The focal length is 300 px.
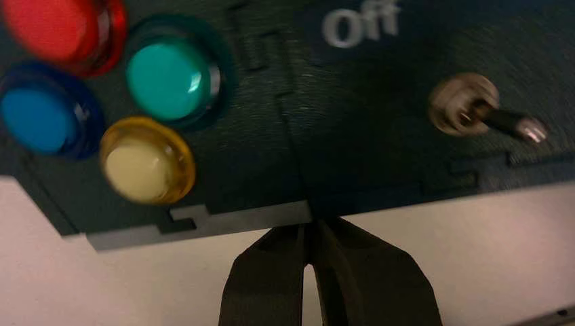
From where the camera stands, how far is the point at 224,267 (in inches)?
9.87

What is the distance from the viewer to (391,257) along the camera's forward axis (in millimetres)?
81

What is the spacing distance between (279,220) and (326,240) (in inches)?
0.83

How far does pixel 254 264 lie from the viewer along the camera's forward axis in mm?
80

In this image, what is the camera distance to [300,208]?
10.7 centimetres

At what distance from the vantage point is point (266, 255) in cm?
8.5

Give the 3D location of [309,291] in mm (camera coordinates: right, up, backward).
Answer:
(19, -106, -246)

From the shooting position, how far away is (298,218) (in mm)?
109

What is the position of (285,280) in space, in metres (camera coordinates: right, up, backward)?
(0.000, -0.029, -0.072)

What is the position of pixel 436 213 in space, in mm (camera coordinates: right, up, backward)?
(103, -33, -201)

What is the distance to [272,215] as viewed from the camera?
11.0 cm

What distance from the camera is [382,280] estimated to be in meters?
0.07

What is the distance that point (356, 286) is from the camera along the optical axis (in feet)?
0.23
